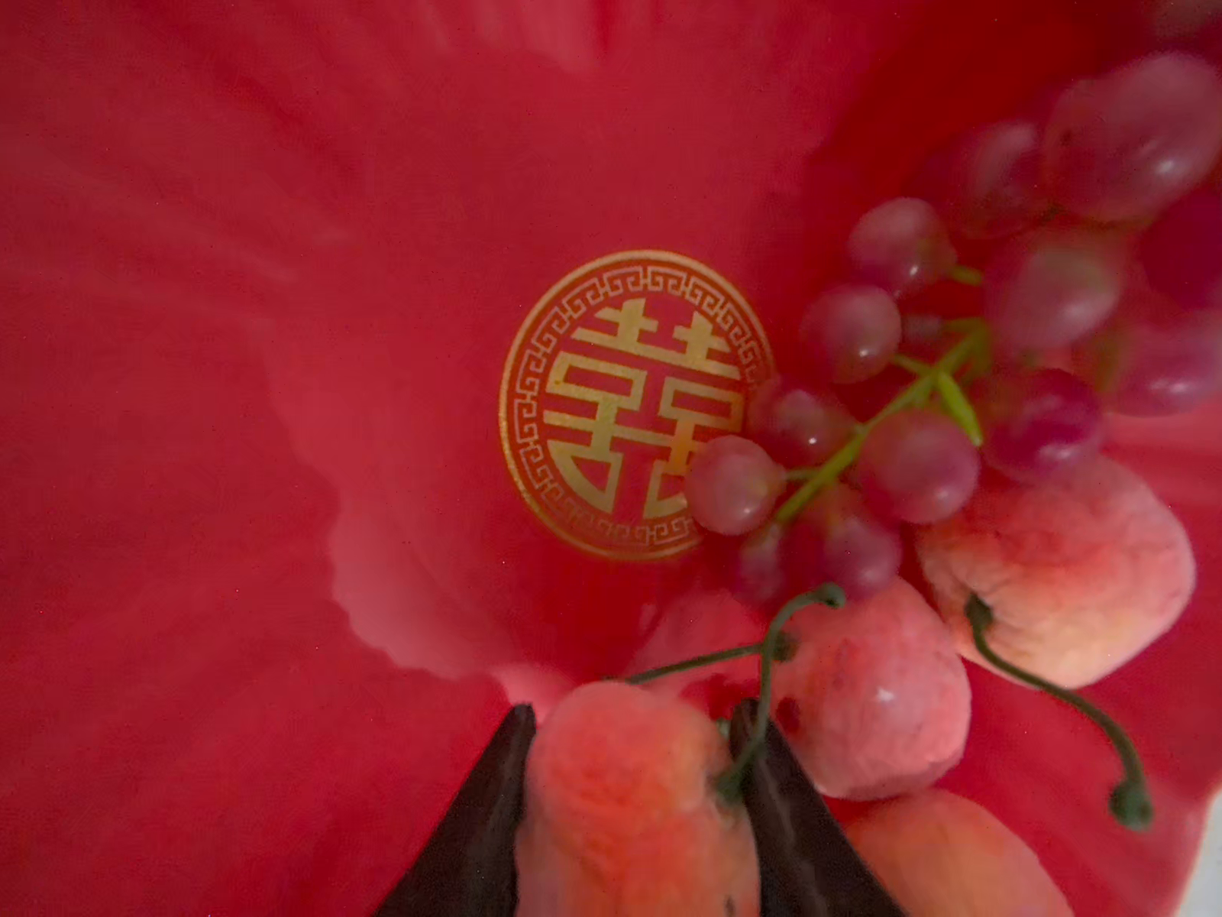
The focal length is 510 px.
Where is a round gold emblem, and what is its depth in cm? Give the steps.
Pixel: (642, 354)
Endpoints: (563, 539), (687, 258)
Span in pixels = √((687 - 563)² + (539 - 258)²) = 307 px
Physical span ≈ 5.9 cm
Distance from the camera = focal length · physical span / span in pixels = 510 · 5.9 / 307 = 9.8 cm
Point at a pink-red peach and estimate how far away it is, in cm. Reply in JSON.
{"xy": [1070, 552], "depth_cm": 8.4}
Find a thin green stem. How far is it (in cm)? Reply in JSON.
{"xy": [1131, 807], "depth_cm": 9.2}
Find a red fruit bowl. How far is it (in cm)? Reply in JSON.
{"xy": [260, 215], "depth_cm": 8.1}
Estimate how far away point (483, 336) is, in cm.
9.6
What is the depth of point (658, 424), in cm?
10.7
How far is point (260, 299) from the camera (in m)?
0.08
